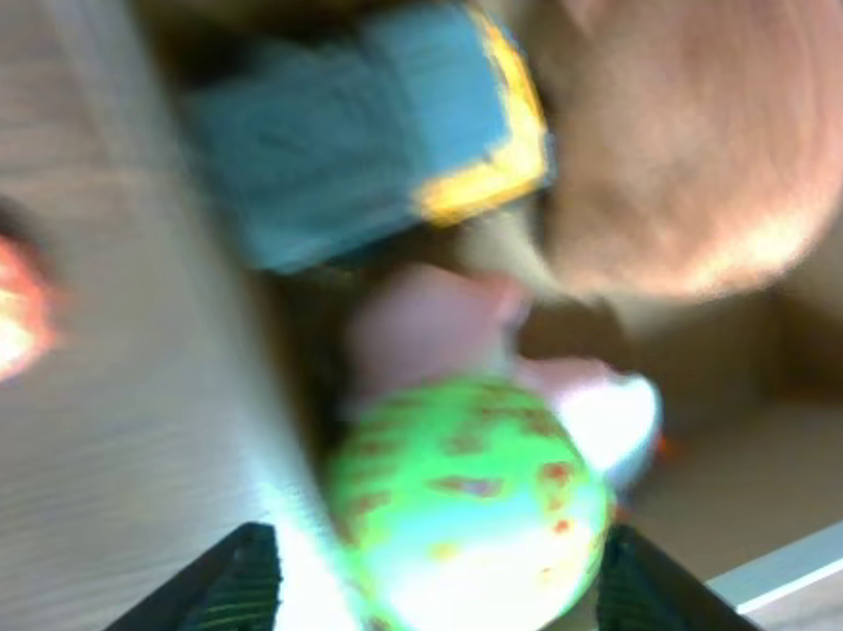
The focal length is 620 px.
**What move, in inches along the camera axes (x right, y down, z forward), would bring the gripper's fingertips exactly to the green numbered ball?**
(0.4, 0.0, 1.4)

